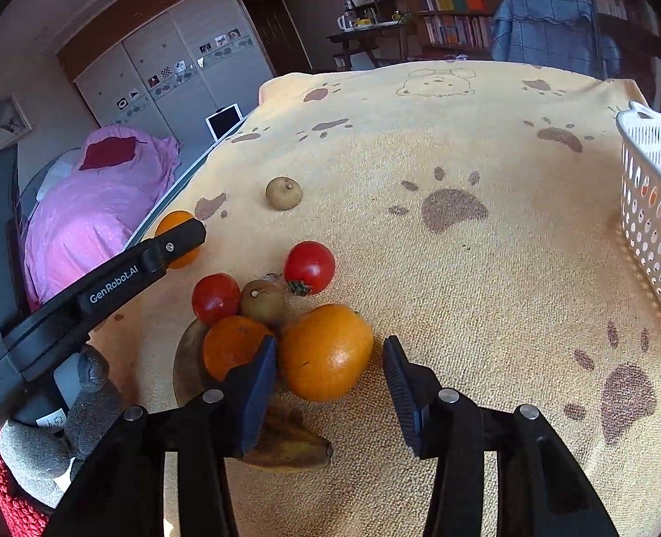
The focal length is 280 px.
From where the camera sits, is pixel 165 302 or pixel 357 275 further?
pixel 165 302

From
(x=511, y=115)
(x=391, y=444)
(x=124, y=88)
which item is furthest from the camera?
(x=124, y=88)

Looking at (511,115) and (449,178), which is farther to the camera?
(511,115)

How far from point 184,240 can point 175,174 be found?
1.75 metres

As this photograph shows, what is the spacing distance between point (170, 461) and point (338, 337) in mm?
131

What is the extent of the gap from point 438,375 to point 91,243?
1.26 m

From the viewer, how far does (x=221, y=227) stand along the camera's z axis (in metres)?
0.24

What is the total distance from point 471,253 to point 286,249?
11.9 centimetres

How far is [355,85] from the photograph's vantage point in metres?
0.34

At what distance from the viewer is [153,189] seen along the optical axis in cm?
125.8

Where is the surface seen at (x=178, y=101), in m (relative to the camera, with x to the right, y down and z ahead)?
(-1.914, -2.129, 2.689)

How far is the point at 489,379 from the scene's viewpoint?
101 mm

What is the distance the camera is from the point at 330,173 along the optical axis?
0.22m

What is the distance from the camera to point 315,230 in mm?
192

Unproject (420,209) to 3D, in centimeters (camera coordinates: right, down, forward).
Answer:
(5.8, -3.9, 17.2)

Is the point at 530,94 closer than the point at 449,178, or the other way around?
the point at 449,178

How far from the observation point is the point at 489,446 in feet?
0.20

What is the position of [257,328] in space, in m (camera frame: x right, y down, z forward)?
(-0.034, 0.029, 0.127)

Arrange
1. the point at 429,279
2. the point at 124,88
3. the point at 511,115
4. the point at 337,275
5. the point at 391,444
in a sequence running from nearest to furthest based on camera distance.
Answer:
the point at 391,444 < the point at 429,279 < the point at 337,275 < the point at 511,115 < the point at 124,88

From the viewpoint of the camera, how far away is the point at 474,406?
0.07 m

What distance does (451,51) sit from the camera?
4.033 feet

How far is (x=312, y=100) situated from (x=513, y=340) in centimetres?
40.0

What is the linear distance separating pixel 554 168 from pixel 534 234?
0.07 meters
